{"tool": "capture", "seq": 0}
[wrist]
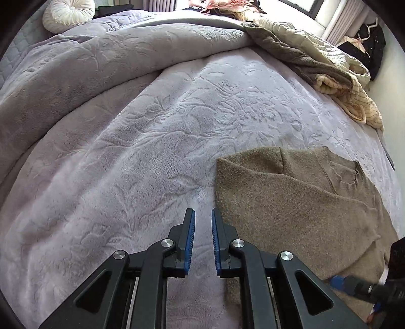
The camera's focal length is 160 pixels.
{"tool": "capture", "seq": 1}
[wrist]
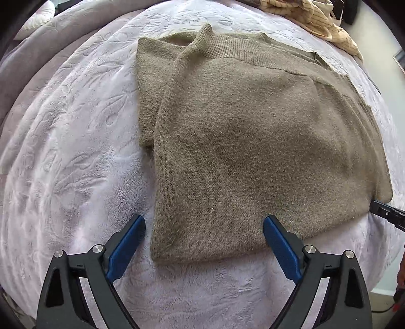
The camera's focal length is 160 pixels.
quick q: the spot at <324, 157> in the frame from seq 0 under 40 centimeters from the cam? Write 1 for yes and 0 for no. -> 1
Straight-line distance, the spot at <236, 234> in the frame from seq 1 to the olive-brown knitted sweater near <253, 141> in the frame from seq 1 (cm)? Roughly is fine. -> 7 centimeters
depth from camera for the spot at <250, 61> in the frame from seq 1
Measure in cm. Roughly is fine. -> 15 centimeters
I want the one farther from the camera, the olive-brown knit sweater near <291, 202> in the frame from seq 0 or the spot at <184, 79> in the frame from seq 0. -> the spot at <184, 79> in the frame from seq 0
